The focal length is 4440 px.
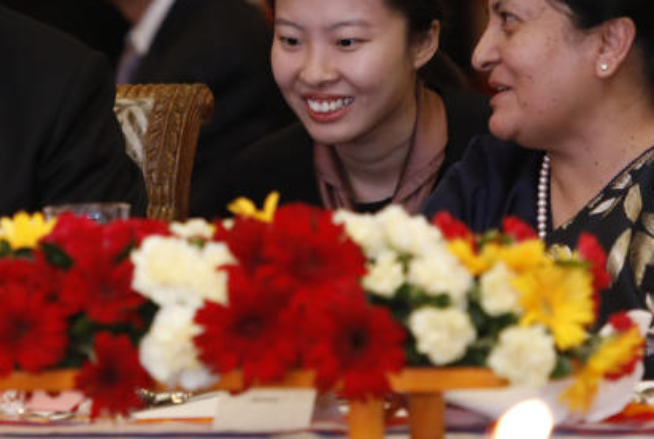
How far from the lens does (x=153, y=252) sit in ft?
14.8

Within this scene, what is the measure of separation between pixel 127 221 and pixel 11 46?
207cm

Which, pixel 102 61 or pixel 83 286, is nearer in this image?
pixel 83 286

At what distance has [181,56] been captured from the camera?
930 centimetres

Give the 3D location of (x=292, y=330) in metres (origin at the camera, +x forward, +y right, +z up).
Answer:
(4.39, -0.03, -0.11)

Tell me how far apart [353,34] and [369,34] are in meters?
0.03

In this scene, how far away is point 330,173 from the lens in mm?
7718

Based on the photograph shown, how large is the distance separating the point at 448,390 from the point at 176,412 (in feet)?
3.03

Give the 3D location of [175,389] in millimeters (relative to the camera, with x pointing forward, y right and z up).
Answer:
(4733, -161, -181)

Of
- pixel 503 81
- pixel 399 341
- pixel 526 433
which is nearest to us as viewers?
pixel 526 433

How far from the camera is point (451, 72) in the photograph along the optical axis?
8193mm

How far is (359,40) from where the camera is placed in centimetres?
736

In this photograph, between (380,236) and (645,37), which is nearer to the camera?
(380,236)

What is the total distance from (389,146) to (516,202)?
757mm

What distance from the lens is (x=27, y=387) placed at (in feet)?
15.1

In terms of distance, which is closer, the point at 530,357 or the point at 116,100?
the point at 530,357

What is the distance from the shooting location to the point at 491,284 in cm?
441

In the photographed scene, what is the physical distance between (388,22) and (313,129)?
0.71 feet

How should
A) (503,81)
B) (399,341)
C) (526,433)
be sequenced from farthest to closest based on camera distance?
(503,81)
(399,341)
(526,433)

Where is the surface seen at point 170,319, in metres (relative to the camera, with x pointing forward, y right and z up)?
(4.43, -0.16, -0.10)

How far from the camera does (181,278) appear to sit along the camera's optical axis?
447cm

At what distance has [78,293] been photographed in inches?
179

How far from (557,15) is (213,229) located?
2.07 m
